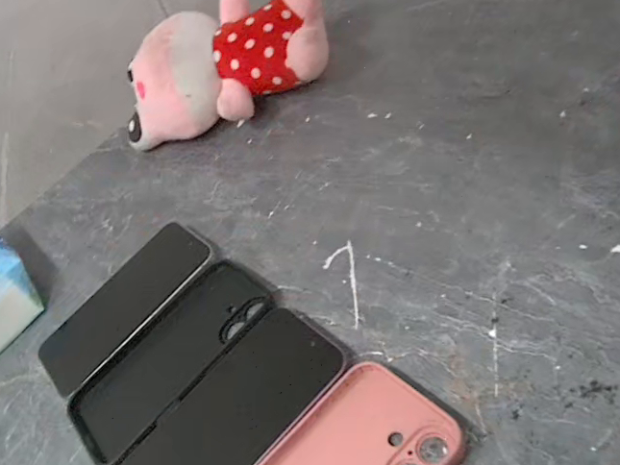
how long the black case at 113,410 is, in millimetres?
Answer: Roughly 151 millimeters.
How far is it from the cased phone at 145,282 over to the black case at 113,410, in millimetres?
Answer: Roughly 102 millimeters.
